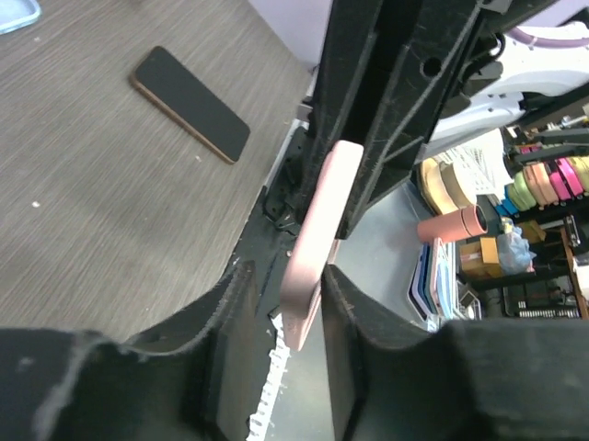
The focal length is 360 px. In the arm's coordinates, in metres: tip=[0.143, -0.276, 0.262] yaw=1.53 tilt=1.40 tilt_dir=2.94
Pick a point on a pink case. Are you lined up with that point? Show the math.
Pink case: at (316, 247)
Spot straight below the gripper: (287, 266)
Error right in the picture: about -0.008 m (measured parallel to the ground, though from here the point appears right of the landing spot)
Error up in the picture: about -0.001 m
Picture right, in the arm's axes = (cos(yaw), sin(yaw)) = (cos(1.53), sin(1.53)) = (0.041, 0.999)
Picture up, in the arm's axes = (-sin(yaw), cos(yaw)) = (-0.999, 0.041)
Move = error right * picture right + error up * picture up = -0.008 * (0.041, 0.999) + (-0.001) * (-0.999, 0.041) = (0.001, -0.008) m
Goal = tip + move = (0.143, -0.276) + (0.001, -0.008) = (0.144, -0.284) m
Length of the move = sqrt(0.001^2 + (-0.008)^2) = 0.008 m
Lined up (within 0.02 m)? 0.008 < 0.02, so yes
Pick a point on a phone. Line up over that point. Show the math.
Phone: at (160, 77)
Spot straight below the gripper: (287, 266)
Error right in the picture: about 0.000 m
Error up in the picture: about 0.298 m
Picture right, in the arm's axes = (cos(yaw), sin(yaw)) = (cos(1.53), sin(1.53)) = (0.041, 0.999)
Picture up, in the arm's axes = (-sin(yaw), cos(yaw)) = (-0.999, 0.041)
Move = error right * picture right + error up * picture up = 0.000 * (0.041, 0.999) + 0.298 * (-0.999, 0.041) = (-0.298, 0.012) m
Goal = tip + move = (0.143, -0.276) + (-0.298, 0.012) = (-0.155, -0.264) m
Length of the move = sqrt((-0.298)^2 + 0.012^2) = 0.298 m
Lined up already (within 0.02 m)? 0.298 >= 0.02, so no
